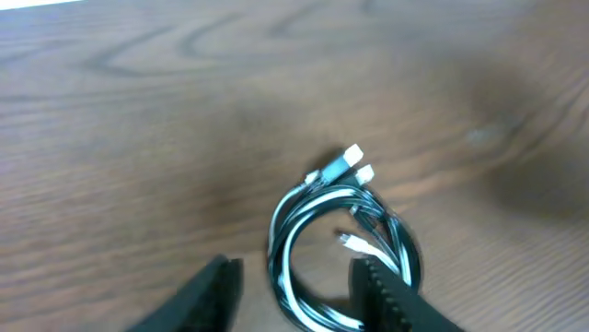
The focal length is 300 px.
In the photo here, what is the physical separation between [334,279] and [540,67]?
0.39m

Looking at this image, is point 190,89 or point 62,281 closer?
point 62,281

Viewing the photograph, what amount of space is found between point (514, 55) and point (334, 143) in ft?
0.97

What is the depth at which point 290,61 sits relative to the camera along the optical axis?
336 millimetres

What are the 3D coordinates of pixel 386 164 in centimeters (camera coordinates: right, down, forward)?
(8.9, -0.2, 29.5)

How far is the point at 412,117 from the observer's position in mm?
324

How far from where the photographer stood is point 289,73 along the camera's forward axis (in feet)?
1.08

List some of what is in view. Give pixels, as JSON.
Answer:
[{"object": "cables", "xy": [317, 207]}]

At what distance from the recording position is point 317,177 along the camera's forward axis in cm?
26.0

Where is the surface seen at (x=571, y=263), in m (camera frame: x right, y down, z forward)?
(0.254, 0.090, 0.275)

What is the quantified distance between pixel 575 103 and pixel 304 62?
340 mm

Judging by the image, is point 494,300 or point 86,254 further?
point 494,300

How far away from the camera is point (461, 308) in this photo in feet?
0.80

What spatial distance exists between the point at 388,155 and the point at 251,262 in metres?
0.17

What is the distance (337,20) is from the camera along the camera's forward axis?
0.38 meters

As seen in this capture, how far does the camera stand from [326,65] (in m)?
0.34

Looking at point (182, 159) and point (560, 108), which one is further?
point (560, 108)

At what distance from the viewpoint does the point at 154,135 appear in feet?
0.91
